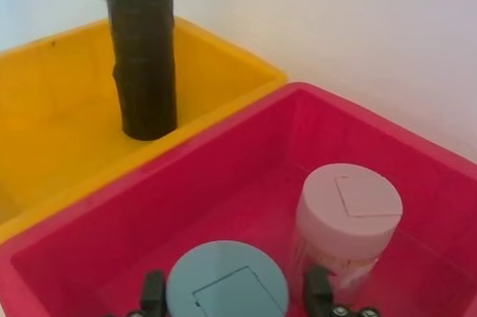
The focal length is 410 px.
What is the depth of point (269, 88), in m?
0.300
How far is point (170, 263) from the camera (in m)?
0.268
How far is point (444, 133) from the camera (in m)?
0.315
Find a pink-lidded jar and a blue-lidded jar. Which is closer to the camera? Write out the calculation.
Pink-lidded jar: pixel (346, 207), depth ≈ 20.2 cm
Blue-lidded jar: pixel (226, 293), depth ≈ 16.3 cm
Compare the depths: 16.3 < 20.2
Closer to the camera: blue-lidded jar
